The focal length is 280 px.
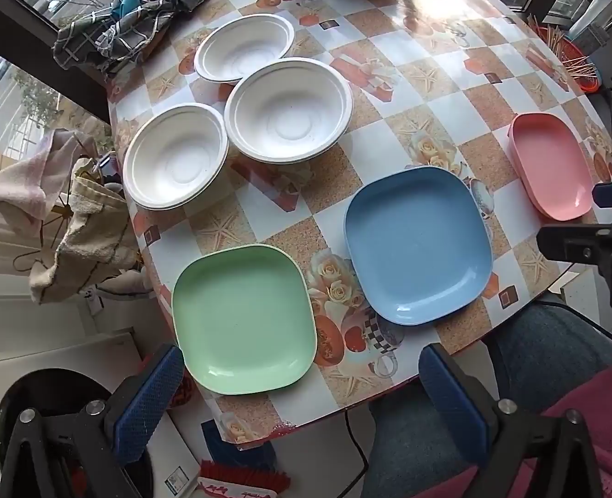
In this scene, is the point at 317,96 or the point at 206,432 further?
the point at 206,432

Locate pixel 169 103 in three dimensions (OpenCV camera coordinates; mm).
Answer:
(-193, -210, 334)

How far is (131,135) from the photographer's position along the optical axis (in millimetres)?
330

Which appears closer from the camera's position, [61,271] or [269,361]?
[269,361]

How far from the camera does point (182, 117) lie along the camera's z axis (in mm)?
304

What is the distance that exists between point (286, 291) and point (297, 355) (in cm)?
6.3

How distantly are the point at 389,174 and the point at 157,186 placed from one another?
0.26 metres

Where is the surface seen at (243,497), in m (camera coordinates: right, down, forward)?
(-0.171, 0.681, 0.544)

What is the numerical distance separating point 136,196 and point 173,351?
237mm

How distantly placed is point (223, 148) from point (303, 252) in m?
0.14

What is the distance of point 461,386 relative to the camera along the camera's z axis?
7.4cm

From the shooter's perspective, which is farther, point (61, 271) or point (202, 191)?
point (61, 271)

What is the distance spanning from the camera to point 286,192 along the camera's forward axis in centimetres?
28.8

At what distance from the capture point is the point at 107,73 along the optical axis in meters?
0.36

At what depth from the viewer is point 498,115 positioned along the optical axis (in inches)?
10.52

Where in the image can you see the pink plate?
(550,166)

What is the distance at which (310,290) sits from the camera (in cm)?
27.0

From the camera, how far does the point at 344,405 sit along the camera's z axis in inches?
9.71
